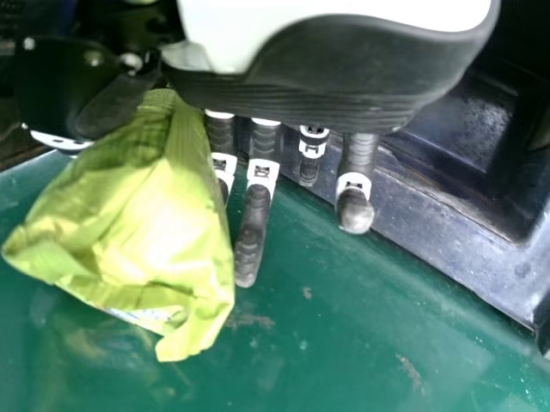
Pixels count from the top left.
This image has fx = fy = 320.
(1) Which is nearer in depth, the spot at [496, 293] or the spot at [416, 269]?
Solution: Closer: the spot at [496, 293]
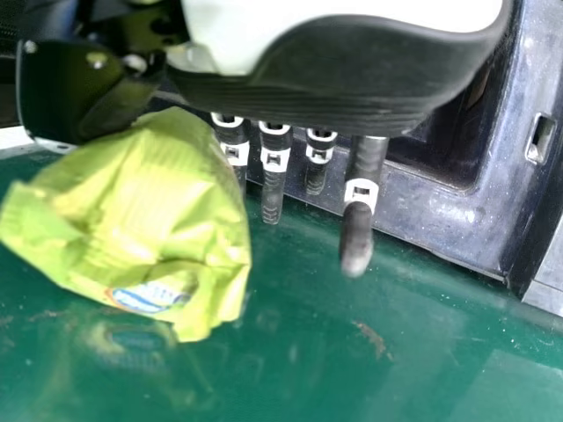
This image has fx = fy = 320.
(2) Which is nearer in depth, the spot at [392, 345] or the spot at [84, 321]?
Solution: Closer: the spot at [84, 321]
